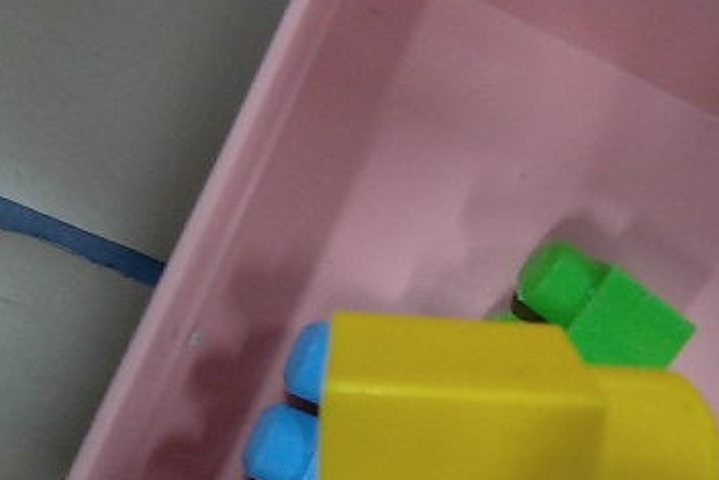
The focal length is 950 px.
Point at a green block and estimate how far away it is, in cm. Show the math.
Pixel: (619, 323)
Edge pixels: (530, 260), (669, 364)
Size in pixels = √((669 - 530)² + (364 - 260)²) = 174 px
Real size ≈ 6.1 cm
Distance from the camera = focal length × real size / size in pixels = 950 × 6.1 / 174 = 33.3 cm
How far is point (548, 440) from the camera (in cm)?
12.4
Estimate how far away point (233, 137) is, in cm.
24.0
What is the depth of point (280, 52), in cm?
24.0
